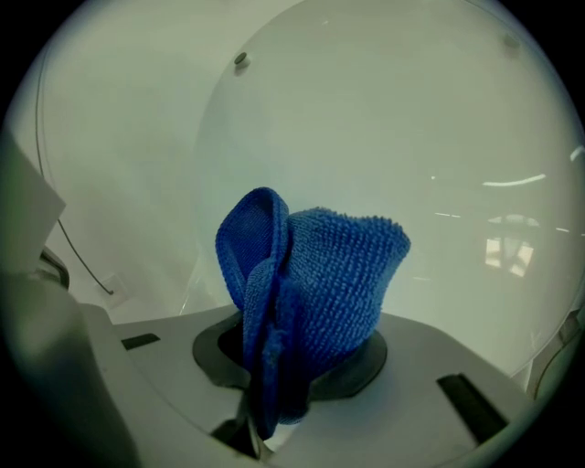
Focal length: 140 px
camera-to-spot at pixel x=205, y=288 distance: 5.9 inches
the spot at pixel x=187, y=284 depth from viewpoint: 5.9 inches
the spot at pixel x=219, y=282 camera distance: 6.0 inches
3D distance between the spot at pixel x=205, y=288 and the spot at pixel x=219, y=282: 0.9 inches
